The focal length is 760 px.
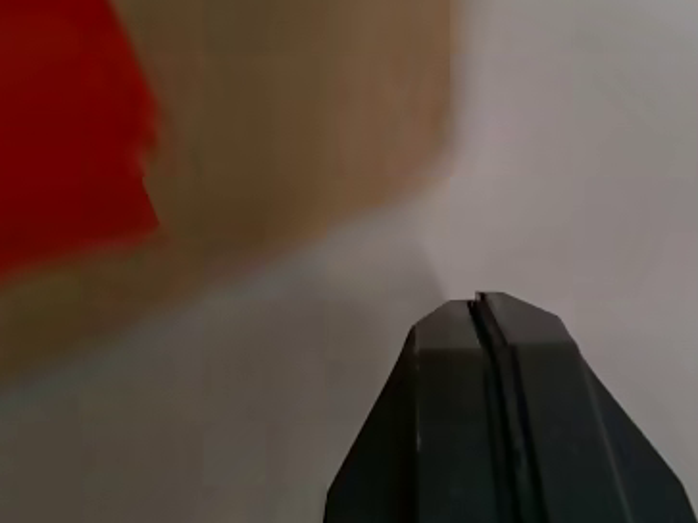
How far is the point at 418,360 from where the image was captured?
7.2cm

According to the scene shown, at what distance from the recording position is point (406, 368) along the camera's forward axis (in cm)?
7.2

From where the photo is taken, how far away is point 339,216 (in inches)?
4.32

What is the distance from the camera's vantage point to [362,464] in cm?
6.5

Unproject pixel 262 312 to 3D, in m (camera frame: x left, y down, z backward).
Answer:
(0.011, 0.007, -0.102)

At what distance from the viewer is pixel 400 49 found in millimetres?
92

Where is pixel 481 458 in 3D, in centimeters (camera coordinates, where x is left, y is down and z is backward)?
(-1.1, 1.6, -6.2)

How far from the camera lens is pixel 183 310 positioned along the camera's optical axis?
0.103m

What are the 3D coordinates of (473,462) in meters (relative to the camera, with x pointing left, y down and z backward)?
(-0.010, 0.017, -0.062)

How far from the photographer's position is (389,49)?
0.091 m

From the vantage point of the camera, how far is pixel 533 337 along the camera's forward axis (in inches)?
2.89

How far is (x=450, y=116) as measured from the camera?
113 millimetres
